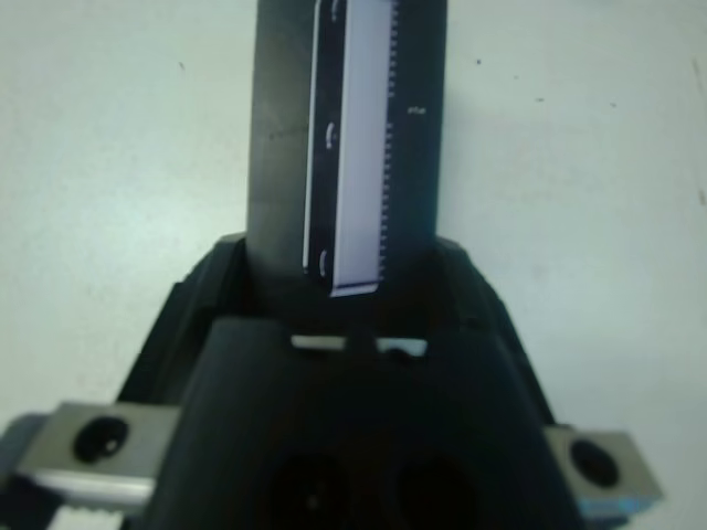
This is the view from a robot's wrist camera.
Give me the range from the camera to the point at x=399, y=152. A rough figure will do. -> 9 cm
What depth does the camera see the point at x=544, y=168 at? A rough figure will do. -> 14 cm
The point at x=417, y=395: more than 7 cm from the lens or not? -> no
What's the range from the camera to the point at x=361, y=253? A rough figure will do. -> 9 cm
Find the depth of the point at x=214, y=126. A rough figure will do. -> 13 cm
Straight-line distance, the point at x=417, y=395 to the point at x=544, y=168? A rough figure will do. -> 13 cm
